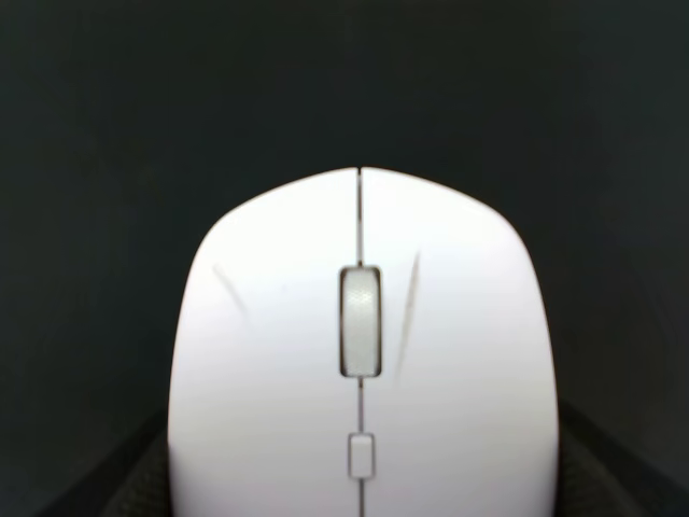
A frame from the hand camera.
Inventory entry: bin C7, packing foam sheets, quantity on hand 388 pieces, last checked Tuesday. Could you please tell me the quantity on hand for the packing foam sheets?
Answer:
388 pieces
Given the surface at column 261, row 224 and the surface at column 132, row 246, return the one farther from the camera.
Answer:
The surface at column 132, row 246.
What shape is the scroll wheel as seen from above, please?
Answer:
It looks like a narrow upright rectangle with rounded corners.
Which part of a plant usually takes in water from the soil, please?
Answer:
The roots
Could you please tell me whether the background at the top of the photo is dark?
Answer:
Yes, the background there is very dark.
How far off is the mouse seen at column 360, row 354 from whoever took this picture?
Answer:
0.090 metres.
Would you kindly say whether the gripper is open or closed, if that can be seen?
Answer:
I'm afraid I can't tell, as no gripper fingers can be clearly made out.
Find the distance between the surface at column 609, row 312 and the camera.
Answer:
0.133 metres.
